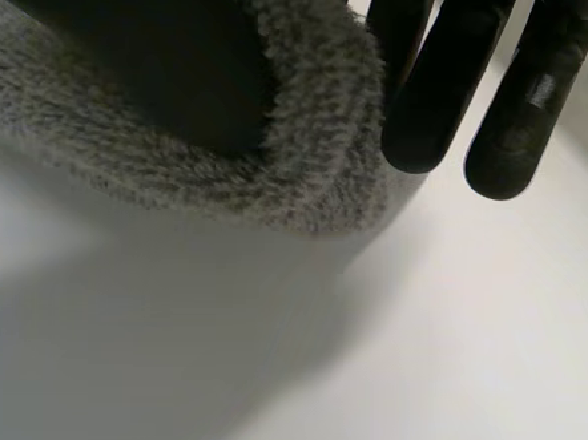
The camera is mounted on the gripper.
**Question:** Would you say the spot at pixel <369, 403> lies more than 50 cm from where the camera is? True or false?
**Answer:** False.

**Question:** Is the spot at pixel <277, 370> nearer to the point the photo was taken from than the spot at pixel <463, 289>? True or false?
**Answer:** True.

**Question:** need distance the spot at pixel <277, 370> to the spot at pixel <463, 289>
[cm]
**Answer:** Just about 15.8 cm.

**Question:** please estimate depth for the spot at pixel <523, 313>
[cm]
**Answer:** That's 37.9 cm.

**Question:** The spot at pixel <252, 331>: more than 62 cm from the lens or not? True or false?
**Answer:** False.

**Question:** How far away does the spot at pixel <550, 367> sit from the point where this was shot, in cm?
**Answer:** Around 36.3 cm.

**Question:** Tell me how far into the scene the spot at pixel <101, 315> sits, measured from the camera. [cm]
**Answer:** Close to 24.9 cm.

